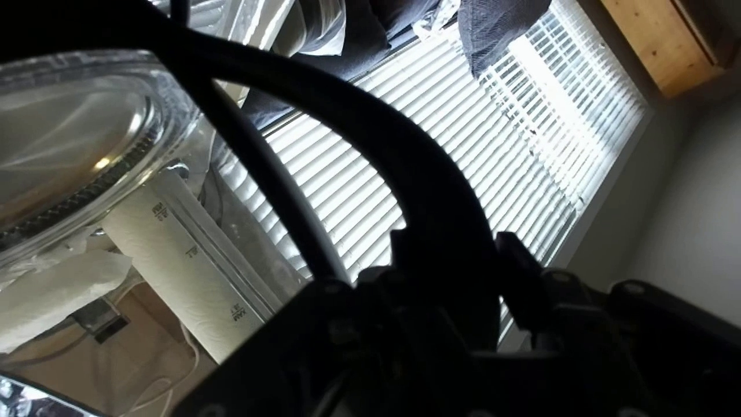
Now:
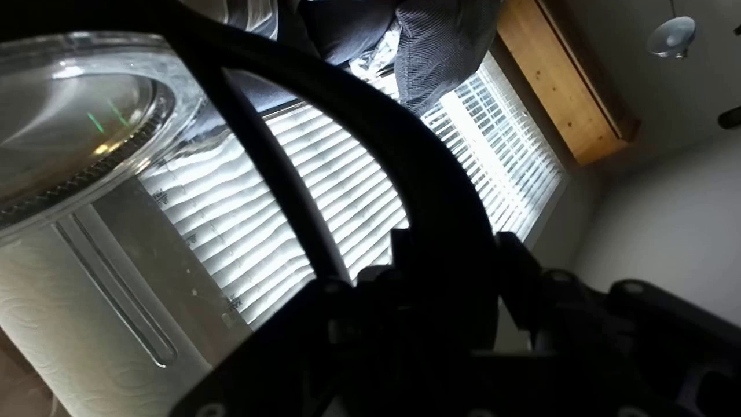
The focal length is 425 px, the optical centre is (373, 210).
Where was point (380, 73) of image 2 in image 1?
[443, 29]
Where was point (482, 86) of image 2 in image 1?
[554, 21]
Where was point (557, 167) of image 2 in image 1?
[638, 102]
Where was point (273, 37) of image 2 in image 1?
[342, 29]
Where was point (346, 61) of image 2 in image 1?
[409, 25]
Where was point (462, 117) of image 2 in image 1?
[531, 59]
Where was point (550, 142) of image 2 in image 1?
[631, 74]
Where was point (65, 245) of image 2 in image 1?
[233, 283]
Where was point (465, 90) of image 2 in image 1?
[536, 29]
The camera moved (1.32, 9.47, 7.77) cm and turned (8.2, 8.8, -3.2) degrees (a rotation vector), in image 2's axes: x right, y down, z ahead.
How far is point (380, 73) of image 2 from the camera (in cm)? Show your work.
Match in image 1: (443, 29)
Lens distortion: small
Corrected for the turn = (443, 29) rotated by (-8.2, -8.8, 3.2) degrees = (383, 101)
Parallax in y = 101 - 73 = 28 px
Pixels from centre = 101 - 210 = -109 px
Depth = (focal length * move down - pixels from centre * move ahead) / parallax = (425 * 9.47 - (-109) * 7.77) / 28 = (4024.75 - (-846.93)) / 28 = 4871.68 / 28 = 174.0 cm
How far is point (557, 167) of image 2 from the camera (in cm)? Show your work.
Match in image 1: (638, 102)
Lens distortion: small
Corrected for the turn = (638, 102) rotated by (-8.2, -8.8, 3.2) degrees = (553, 182)
Parallax in y = 182 - 167 = 15 px
Pixels from centre = 182 - 210 = -28 px
Depth = (focal length * move down - pixels from centre * move ahead) / parallax = (425 * 9.47 - (-28) * 7.77) / 15 = (4024.75 - (-217.56)) / 15 = 4242.31 / 15 = 282.8 cm
